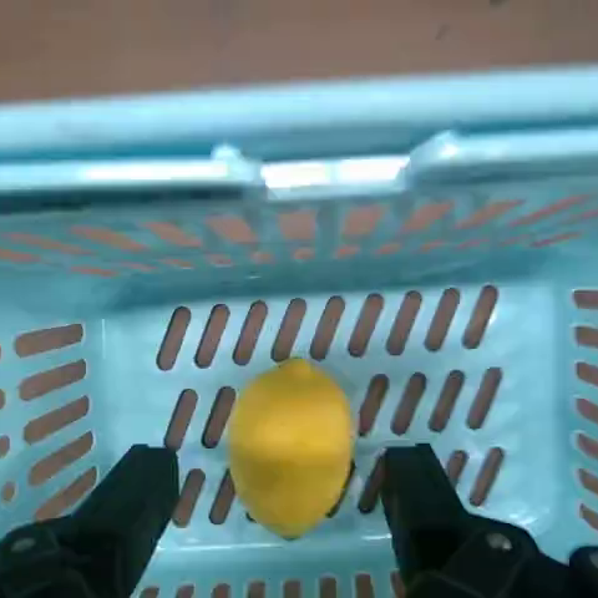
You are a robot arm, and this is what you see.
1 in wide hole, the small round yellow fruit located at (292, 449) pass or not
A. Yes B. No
B
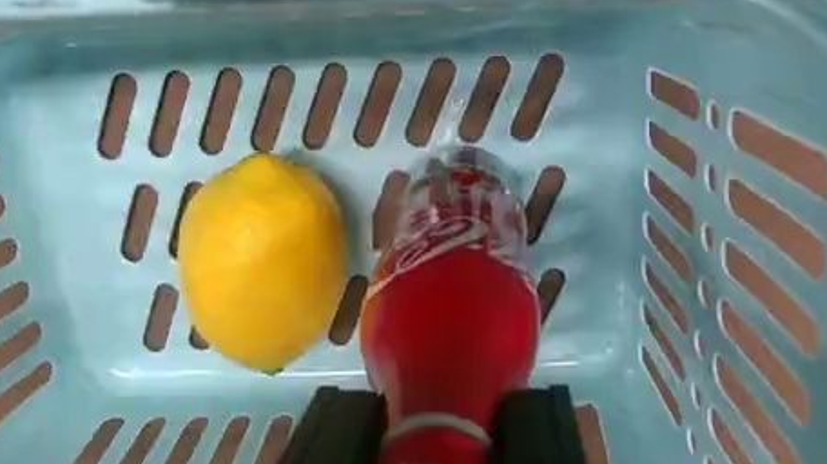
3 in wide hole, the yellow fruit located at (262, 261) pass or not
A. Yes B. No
A
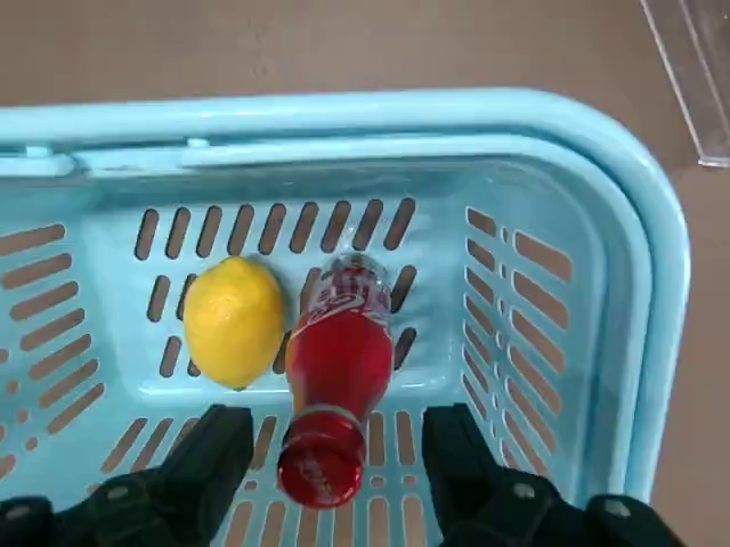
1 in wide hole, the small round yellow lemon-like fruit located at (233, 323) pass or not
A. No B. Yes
A
